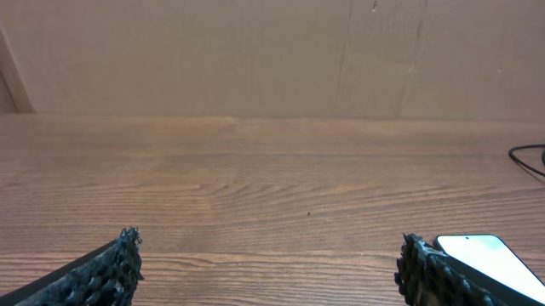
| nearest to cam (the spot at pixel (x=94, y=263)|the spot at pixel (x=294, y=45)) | The spot at pixel (x=94, y=263) |
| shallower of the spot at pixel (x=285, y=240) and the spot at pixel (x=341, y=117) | The spot at pixel (x=285, y=240) |
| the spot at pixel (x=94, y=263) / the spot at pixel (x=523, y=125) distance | 0.828 m |
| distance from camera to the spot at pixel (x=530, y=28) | 0.553 m |
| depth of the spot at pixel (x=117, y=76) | 0.571 m |
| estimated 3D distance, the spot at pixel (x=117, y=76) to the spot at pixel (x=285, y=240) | 0.497 m |
